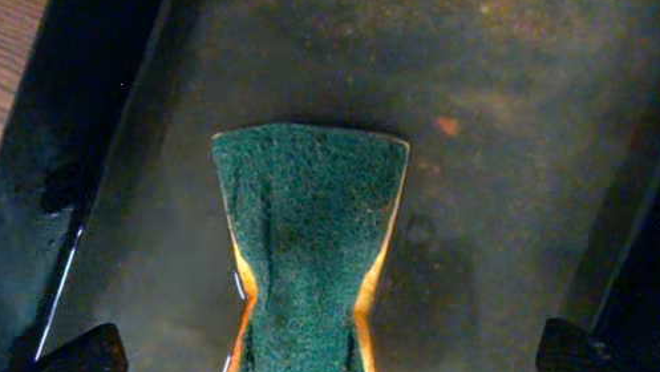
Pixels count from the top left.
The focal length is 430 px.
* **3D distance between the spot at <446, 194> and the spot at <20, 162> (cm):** 12.5
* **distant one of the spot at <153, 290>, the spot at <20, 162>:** spot at <153, 290>
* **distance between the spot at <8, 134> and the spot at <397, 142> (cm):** 10.7
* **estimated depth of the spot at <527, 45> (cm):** 13.9
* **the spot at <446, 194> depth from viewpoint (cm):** 14.1
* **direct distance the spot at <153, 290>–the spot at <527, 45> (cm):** 15.0
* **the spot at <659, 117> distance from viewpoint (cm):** 13.6
